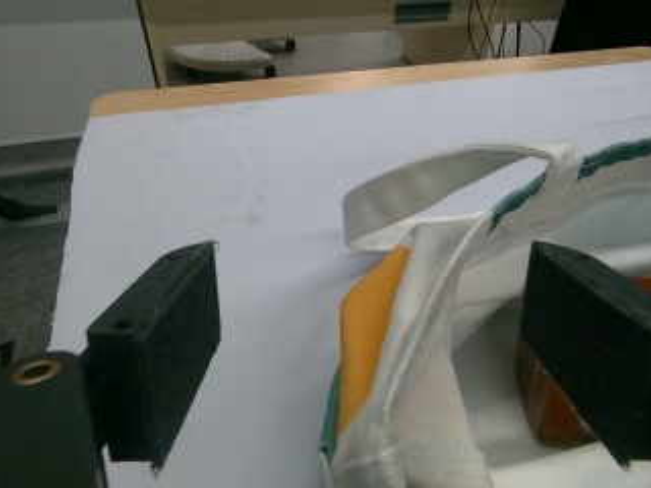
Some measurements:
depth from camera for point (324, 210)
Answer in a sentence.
In this image, the depth of point (324, 210) is roughly 31.8 centimeters.
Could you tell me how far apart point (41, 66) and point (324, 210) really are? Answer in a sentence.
The real-world distance between point (41, 66) and point (324, 210) is approximately 128.9 centimeters.
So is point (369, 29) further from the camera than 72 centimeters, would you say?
Yes.
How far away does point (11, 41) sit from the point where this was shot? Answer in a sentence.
From the viewpoint of this photo, point (11, 41) is 116.4 centimeters away.
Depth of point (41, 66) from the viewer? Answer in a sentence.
The picture puts point (41, 66) at a depth of 122.1 centimeters.
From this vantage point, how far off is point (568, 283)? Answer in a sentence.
Seen from the camera, point (568, 283) lies at a depth of 8.4 centimeters.
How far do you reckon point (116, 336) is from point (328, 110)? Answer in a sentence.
Point (116, 336) and point (328, 110) sit about 39.5 centimeters from each other.
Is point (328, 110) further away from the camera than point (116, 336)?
Yes.
